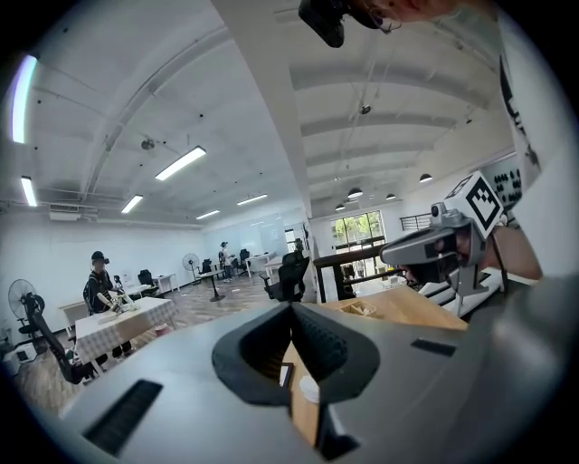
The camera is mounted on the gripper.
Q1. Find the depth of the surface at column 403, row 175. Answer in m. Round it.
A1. Roughly 5.7 m

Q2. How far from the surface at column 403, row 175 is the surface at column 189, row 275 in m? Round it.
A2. Roughly 12.0 m

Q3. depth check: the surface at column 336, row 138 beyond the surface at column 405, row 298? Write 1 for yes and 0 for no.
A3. 1

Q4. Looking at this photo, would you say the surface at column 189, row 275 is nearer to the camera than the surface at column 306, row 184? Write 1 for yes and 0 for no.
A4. 0

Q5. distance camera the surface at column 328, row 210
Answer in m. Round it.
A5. Roughly 6.2 m

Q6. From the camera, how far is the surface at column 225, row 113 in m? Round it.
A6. Roughly 2.0 m

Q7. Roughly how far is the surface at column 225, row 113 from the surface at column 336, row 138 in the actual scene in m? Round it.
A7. Roughly 3.2 m

